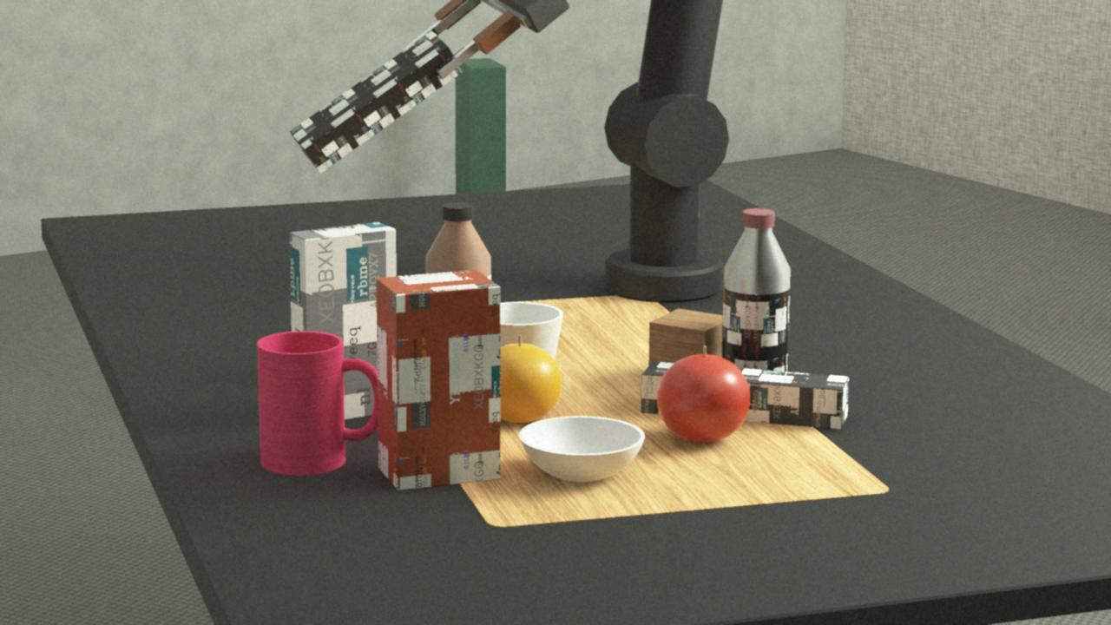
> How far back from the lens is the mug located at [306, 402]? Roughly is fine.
Depth: 2.0 m.
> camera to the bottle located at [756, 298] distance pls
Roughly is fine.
Maybe 2.2 m.
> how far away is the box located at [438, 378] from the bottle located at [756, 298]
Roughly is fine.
About 0.4 m, straight-line.
